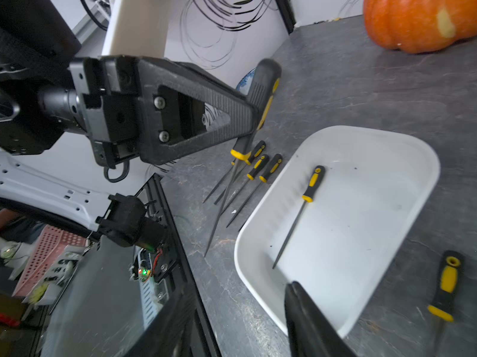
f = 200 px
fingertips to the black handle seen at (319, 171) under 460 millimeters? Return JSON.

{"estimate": true}

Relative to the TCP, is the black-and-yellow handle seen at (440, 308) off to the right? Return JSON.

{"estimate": true}

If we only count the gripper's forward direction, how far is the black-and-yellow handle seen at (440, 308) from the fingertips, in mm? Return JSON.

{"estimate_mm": 54}

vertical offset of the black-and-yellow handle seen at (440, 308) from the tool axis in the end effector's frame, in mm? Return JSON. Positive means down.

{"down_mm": 95}

